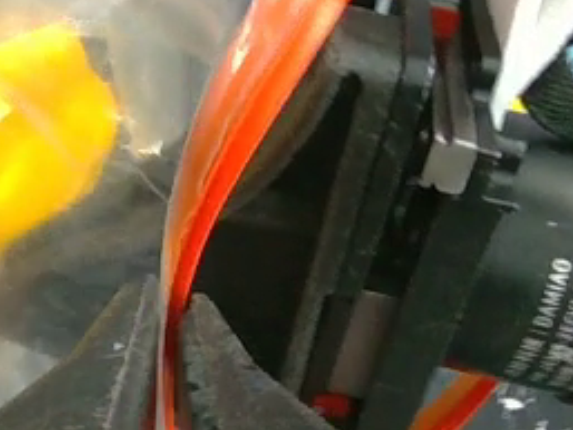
Can you tell how far point x=79, y=359 is from the camera? Answer in metres. Answer: Roughly 0.106 meters from the viewpoint.
how far between point x=266, y=357 and point x=259, y=212
Answer in metres. Answer: It comes to 0.033 meters.
Does the gap between the lens and point x=282, y=375 exceed 0.3 meters? Answer: no
What distance is point x=447, y=333 from the camera at? Answer in metres. Answer: I'd say 0.164 meters.
Depth of point x=259, y=212 from the viewer? Answer in metres. Answer: About 0.159 meters.
What's the distance to point x=542, y=319 from the camera position? Answer in metres. Answer: That's 0.170 meters.
Depth to point x=275, y=232, please. Answer in metres. Answer: It's about 0.161 meters away.
